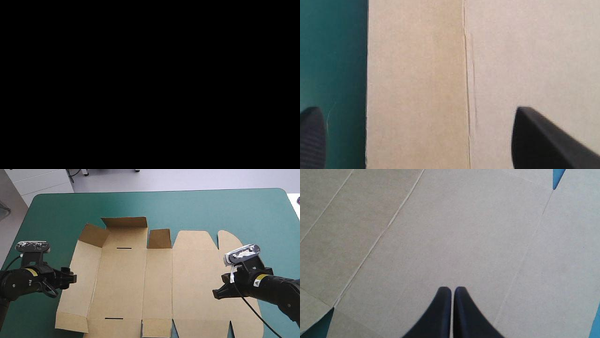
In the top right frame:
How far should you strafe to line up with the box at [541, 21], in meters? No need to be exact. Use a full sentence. The lateral shift required before the jaws line up with the box at [541, 21] is 0.12 meters right.
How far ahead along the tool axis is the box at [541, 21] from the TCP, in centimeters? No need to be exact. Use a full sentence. The along-axis distance from the fingertips to the box at [541, 21] works out to 21 centimeters.
